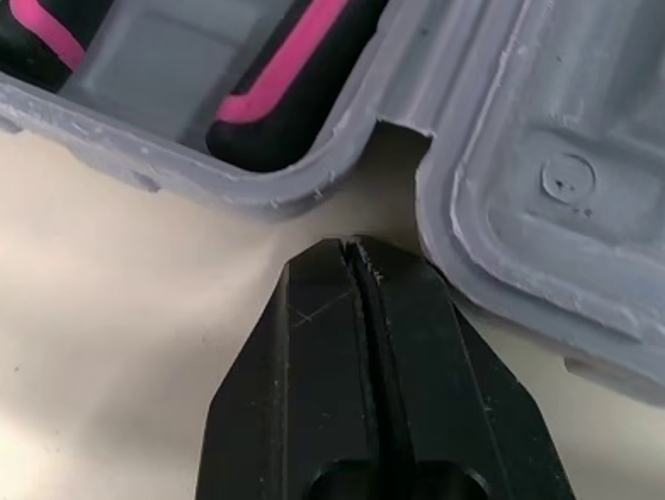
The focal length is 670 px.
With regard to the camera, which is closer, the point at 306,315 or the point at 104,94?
the point at 306,315

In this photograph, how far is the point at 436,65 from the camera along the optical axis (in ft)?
0.276

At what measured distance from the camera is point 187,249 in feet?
0.324

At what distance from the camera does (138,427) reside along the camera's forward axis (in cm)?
9.6

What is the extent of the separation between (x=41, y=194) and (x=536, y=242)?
73mm

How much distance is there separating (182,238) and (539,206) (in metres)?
0.051

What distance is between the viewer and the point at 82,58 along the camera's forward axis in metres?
0.098

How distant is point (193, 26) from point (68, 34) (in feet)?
0.060

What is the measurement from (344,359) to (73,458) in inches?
2.03

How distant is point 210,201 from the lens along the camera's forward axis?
0.082 meters

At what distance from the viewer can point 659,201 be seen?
0.094 meters

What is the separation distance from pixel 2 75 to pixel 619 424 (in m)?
0.095

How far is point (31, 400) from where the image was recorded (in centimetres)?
9.8

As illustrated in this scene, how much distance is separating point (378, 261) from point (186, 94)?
0.038 meters

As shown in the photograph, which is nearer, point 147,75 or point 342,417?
point 342,417

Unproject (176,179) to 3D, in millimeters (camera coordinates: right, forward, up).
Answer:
(-20, 82, 9)

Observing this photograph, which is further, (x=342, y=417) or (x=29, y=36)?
(x=29, y=36)

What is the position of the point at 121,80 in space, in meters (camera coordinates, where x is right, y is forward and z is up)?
(-0.031, 0.096, 0.025)

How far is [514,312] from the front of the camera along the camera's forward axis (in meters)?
0.080

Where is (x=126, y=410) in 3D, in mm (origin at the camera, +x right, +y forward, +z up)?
(-30, 97, -23)

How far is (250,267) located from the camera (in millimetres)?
97
